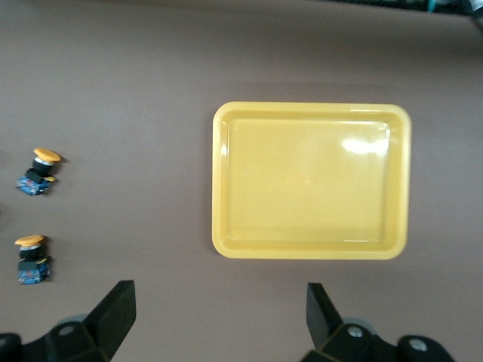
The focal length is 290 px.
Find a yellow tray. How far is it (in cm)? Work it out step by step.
Pixel: (311, 108)
Edge pixels: (212, 179), (409, 182)
Size in pixels = √((409 - 212)² + (182 - 179)²) = 197 px
True size ≈ 33.8 cm
Depth = focal length × true size / size in pixels = 290 × 33.8 / 197 = 49.8 cm
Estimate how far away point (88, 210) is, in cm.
52.6
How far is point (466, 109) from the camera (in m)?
0.516
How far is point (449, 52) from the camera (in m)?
0.512
